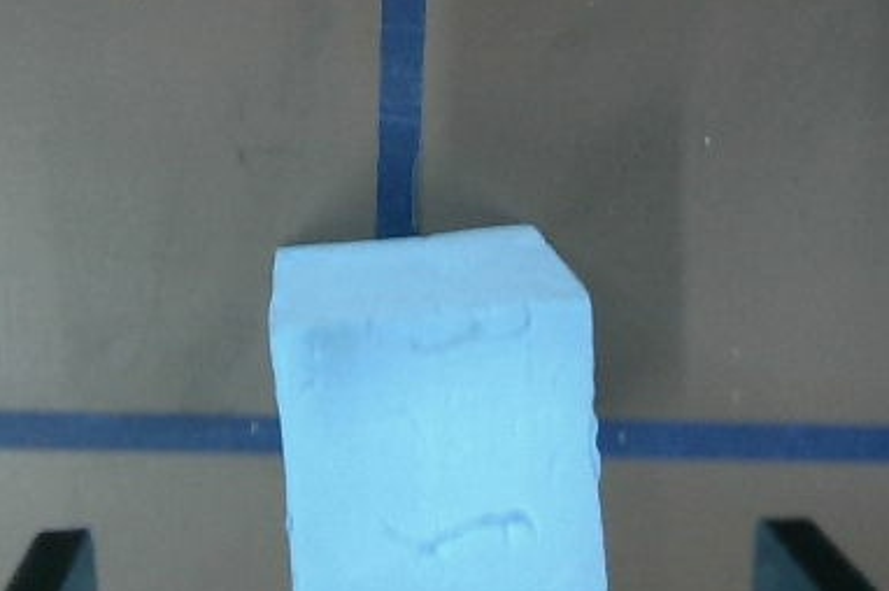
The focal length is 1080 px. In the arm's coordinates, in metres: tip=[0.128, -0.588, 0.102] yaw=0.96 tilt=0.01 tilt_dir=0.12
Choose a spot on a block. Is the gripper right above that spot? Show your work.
Block: at (436, 429)
Spot straight below the gripper: (401, 451)
Error right in the image ≈ 0.007 m
Error up in the image ≈ 0.004 m
Image right, in the arm's axes = (cos(yaw), sin(yaw)) = (cos(0.96), sin(0.96)) = (0.574, 0.819)
Image up, in the arm's axes = (-sin(yaw), cos(yaw)) = (-0.819, 0.574)
Move = error right × image right + error up × image up = 0.007 × (0.574, 0.819) + 0.004 × (-0.819, 0.574) = (0.001, 0.008) m
Goal = tip + move = (0.128, -0.588) + (0.001, 0.008) = (0.129, -0.580) m
Length of the move = √(0.001² + 0.008²) = 0.008 m
Lined up (within 0.02 m)? 0.008 < 0.02, so yes
